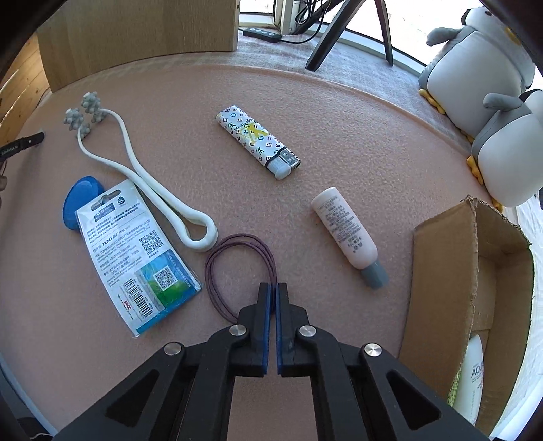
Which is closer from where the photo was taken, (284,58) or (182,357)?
(182,357)

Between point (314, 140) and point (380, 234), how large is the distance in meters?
0.09

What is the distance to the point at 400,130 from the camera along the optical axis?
0.18 metres

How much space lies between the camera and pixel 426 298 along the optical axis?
0.11m

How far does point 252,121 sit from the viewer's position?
0.492 feet

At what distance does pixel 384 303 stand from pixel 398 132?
0.18 meters

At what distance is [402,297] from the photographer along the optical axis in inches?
5.16

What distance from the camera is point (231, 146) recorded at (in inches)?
6.07

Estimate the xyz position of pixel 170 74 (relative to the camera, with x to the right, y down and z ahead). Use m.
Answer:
(-0.130, -0.205, 0.184)

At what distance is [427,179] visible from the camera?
16.3cm

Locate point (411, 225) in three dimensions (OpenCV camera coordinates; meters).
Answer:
(0.116, -0.008, 0.147)

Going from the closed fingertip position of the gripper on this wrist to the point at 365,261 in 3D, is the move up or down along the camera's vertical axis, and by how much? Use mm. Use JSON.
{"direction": "up", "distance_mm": 20}

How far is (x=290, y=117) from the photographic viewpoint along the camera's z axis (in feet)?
0.55

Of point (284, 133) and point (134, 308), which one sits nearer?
point (134, 308)

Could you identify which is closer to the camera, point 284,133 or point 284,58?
point 284,133

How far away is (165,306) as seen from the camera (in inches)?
4.36

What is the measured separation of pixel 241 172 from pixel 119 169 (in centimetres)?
10.6

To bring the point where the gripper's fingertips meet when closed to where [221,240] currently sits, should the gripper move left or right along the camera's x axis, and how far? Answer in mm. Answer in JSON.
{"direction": "left", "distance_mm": 34}

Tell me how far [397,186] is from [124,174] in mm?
237

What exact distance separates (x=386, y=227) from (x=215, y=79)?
0.23 metres

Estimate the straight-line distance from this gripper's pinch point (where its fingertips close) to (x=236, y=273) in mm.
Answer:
27

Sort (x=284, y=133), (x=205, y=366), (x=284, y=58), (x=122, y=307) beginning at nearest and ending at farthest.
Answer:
(x=205, y=366) < (x=122, y=307) < (x=284, y=133) < (x=284, y=58)

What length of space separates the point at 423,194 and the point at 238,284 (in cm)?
17.9

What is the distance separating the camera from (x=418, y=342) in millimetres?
102

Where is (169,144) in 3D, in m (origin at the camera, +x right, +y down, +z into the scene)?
(-0.089, -0.078, 0.152)

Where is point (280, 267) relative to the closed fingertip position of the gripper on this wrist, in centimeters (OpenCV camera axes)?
(0.4, -1.6, 0.3)

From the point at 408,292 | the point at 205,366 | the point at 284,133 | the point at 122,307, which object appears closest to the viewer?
the point at 205,366
